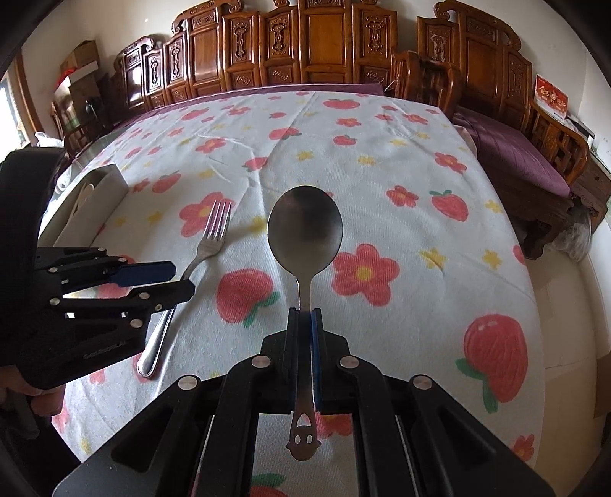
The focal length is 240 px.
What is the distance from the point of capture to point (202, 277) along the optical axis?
19.3 cm

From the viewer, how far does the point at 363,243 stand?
0.663 ft

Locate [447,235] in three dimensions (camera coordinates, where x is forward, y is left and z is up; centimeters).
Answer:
(20.2, -14.2, 2.3)

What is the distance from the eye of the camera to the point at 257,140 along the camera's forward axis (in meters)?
0.33

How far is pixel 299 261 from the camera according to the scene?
0.428ft

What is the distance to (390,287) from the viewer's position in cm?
17.5

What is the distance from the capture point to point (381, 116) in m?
0.38

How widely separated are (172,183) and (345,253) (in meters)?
0.27

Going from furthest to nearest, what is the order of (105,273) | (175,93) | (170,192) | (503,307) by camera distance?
(175,93) > (170,192) > (503,307) > (105,273)

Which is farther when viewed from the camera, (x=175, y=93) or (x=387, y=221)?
(x=175, y=93)

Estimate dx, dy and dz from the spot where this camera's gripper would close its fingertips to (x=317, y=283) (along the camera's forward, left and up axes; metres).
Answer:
(0.053, -0.009, 0.017)

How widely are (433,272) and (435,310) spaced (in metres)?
0.04

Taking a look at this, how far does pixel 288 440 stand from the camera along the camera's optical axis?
116 millimetres

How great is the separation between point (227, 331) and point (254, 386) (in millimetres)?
104

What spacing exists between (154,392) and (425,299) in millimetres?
226

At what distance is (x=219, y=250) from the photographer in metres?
0.21

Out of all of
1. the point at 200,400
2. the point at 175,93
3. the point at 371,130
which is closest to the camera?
the point at 200,400

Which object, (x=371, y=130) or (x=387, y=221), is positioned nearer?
(x=387, y=221)

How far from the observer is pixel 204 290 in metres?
0.18

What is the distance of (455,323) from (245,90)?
1300mm

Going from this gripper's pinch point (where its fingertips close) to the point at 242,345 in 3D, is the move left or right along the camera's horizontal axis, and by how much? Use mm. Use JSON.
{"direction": "left", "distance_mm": 45}

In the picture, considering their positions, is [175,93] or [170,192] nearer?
[170,192]

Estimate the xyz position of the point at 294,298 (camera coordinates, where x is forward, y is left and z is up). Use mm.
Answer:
(177, 8, -31)

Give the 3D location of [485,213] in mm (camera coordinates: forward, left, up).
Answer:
(217, -217, 54)

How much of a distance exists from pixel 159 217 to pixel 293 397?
0.27 m

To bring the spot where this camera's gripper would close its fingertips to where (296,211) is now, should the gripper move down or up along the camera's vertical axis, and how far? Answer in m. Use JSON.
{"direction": "up", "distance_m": 0.062}

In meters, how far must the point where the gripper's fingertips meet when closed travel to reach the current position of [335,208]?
0.07
